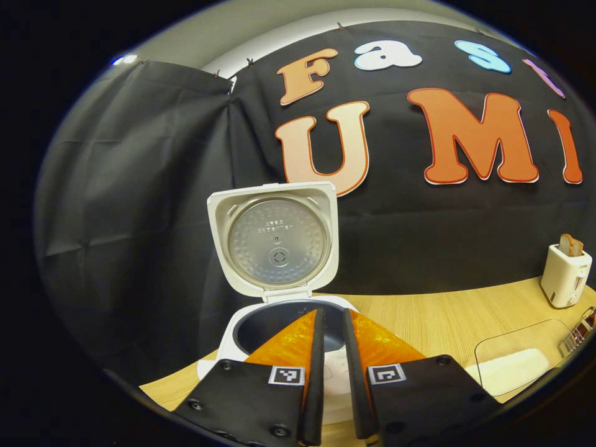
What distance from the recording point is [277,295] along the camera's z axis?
1.306 ft

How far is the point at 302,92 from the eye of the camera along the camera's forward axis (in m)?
0.59

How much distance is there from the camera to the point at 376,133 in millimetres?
452

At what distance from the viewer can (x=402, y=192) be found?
45.4 centimetres

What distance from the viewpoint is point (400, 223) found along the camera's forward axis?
479mm

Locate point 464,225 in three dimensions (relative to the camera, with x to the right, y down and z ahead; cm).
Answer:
(42.1, 0.2, 37.8)

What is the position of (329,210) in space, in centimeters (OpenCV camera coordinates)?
(5.8, -2.7, 36.8)

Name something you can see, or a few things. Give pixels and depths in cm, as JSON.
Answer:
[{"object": "white rice cooker", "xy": [259, 328], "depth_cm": 33.3}, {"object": "wooden table", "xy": [440, 329], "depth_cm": 33.4}]

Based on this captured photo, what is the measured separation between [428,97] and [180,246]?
0.93 meters

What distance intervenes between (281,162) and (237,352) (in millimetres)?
664

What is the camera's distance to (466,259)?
1.295 ft

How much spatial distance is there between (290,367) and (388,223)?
50.4 cm

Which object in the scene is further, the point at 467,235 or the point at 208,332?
the point at 208,332

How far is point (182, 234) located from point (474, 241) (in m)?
0.92

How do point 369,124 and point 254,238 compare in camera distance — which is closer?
point 254,238

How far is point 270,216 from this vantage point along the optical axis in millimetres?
364

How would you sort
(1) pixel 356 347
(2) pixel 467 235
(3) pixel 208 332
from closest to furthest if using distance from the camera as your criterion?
(1) pixel 356 347 → (2) pixel 467 235 → (3) pixel 208 332

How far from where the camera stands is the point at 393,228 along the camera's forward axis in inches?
19.44
